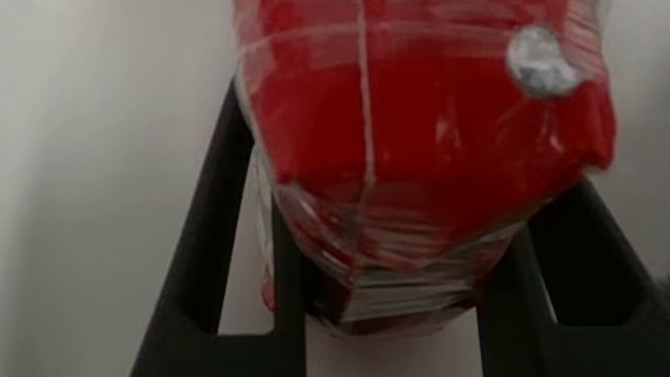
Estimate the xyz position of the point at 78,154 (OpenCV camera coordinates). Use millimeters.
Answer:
(-47, -6, 152)

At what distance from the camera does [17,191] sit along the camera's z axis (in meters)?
0.149

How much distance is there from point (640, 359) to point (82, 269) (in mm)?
98

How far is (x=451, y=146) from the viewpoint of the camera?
0.062 m

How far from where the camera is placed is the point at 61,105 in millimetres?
155

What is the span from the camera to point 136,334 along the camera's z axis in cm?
14.2

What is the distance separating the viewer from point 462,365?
0.474 ft

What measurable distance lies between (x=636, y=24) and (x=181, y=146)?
0.095 m

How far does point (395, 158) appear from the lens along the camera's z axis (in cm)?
6.1

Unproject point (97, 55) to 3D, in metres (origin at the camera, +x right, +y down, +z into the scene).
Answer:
(-0.046, -0.026, 0.159)

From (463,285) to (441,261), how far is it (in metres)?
0.010

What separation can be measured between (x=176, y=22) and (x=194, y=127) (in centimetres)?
2.3

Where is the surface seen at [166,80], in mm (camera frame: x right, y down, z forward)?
(-32, -21, 159)

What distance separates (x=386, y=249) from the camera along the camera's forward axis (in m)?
0.076

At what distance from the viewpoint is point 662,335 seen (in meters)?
0.078

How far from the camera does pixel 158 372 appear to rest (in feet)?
0.246

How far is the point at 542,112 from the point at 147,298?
9.7 centimetres
